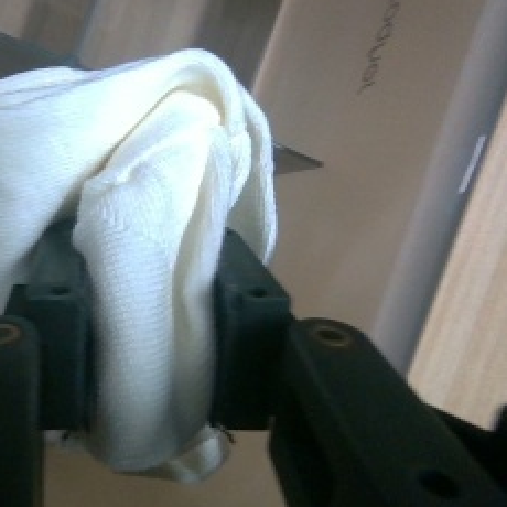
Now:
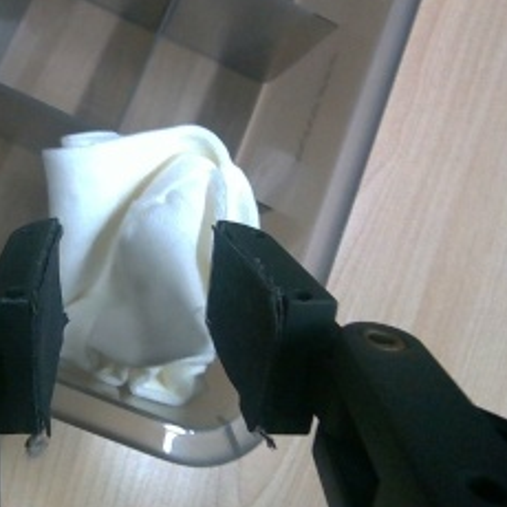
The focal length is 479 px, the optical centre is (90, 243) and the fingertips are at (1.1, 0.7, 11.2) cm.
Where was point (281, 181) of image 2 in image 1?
[336, 121]
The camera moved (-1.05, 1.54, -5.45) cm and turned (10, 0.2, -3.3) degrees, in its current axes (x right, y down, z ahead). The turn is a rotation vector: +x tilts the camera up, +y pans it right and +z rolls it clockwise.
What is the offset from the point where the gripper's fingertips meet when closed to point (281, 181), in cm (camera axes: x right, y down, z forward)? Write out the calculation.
Same point in image 1: (336, 121)
Lens distortion: small
With the camera's turn undone = (336, 121) rotated by (-10, -0.2, 3.3) degrees = (332, 221)
Parallax in x = 332 - 281 = 51 px
Pixels from centre = 332 - 90 = 242 px
Depth = (focal length * move right - pixels from centre * move ahead) / parallax = (479 * (-1.05) - 242 * (-5.45)) / 51 = (-502.95 - (-1318.9)) / 51 = 815.95 / 51 = 16.0 cm
Right of the camera = (x - centre x) * depth / focal length = (281 - 90) * 16.0 / 479 = 6.4 cm
Down from the camera = (y - centre y) * depth / focal length = (181 - 243) * 16.0 / 479 = -2.1 cm
From the fingertips = (right, down, depth) - fingertips = (6.4, -2.1, 16.0) - (1.1, 0.7, 11.2) = (5.3, -2.8, 4.8) cm
Between the fingers? no
